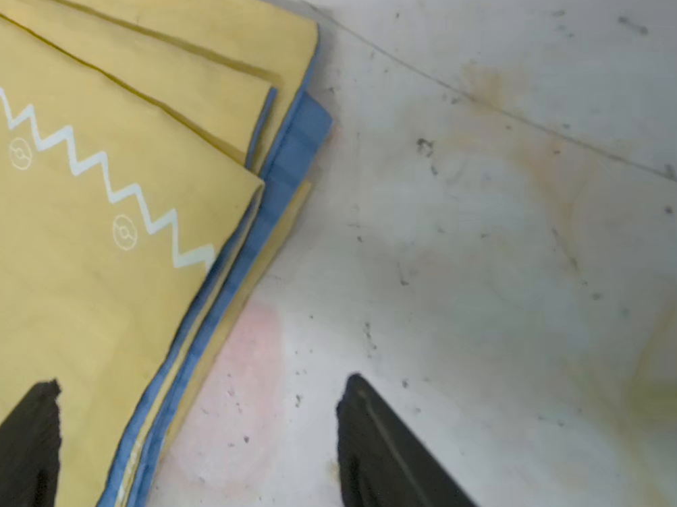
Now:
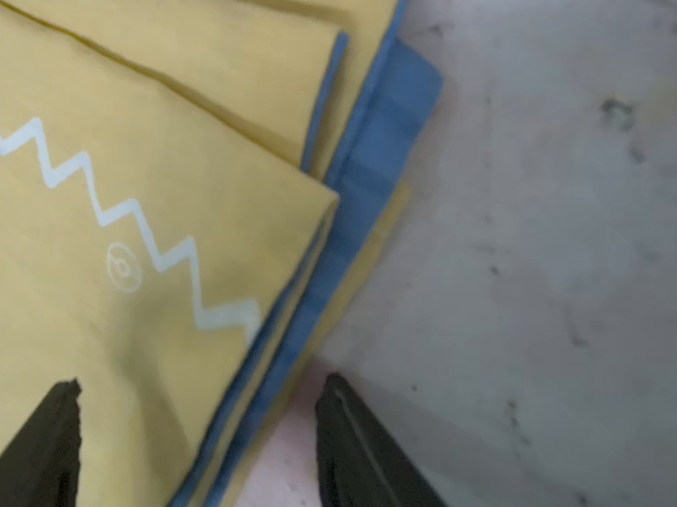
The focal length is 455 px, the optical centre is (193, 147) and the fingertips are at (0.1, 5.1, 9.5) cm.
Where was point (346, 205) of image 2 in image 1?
[270, 190]
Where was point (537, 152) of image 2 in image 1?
[384, 166]
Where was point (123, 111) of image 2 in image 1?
[133, 125]
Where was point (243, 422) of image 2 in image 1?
[197, 335]
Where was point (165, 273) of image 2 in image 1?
[153, 234]
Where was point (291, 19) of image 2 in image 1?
[244, 76]
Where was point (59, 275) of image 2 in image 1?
[76, 238]
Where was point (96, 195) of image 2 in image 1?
[109, 181]
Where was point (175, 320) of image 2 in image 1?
[159, 264]
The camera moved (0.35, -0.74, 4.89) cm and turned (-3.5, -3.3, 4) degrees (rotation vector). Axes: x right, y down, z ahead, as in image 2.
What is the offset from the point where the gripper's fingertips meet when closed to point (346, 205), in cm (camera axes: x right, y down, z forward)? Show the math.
In image 1: (270, 190)
Lens distortion: small
Corrected for the turn = (270, 190) rotated by (3.5, 3.3, -4) degrees = (299, 156)
Shift in y = 156 - 205 = -49 px
Pixels from centre = 156 - 147 = 9 px
Depth = (focal length × move down - pixels from centre × move ahead) / shift = (455 × (-0.74) - 9 × 4.89) / (-49) = (-336.7 - 44.01) / (-49) = -380.71 / (-49) = 7.8 cm
Right of the camera = (x - centre x) × depth / focal length = (346 - 193) × 7.8 / 455 = 2.6 cm
Down from the camera = (y - centre y) × depth / focal length = (205 - 147) × 7.8 / 455 = 1.0 cm
From the fingertips = (right, down, depth) - fingertips = (2.6, 1.0, 7.8) - (0.1, 5.1, 9.5) = (2.5, -4.1, -1.7) cm
Between the fingers? no
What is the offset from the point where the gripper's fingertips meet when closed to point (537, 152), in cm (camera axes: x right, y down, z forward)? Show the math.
In image 1: (384, 166)
Lens distortion: small
Corrected for the turn = (384, 166) rotated by (3.5, 3.3, -4) degrees = (416, 124)
Shift in x = 416 - 537 = -121 px
Pixels from centre = 416 - 193 = 223 px
Depth = (focal length × move right - pixels from centre × move ahead) / shift = (455 × 0.35 - 223 × 4.89) / (-121) = (159.25 - 1090.47) / (-121) = -931.22 / (-121) = 7.7 cm
Right of the camera = (x - centre x) × depth / focal length = (537 - 193) × 7.7 / 455 = 5.8 cm
Down from the camera = (y - centre y) × depth / focal length = (152 - 147) × 7.7 / 455 = 0.1 cm
From the fingertips = (right, down, depth) - fingertips = (5.8, 0.1, 7.7) - (0.1, 5.1, 9.5) = (5.7, -5.0, -1.8) cm
Between the fingers? no
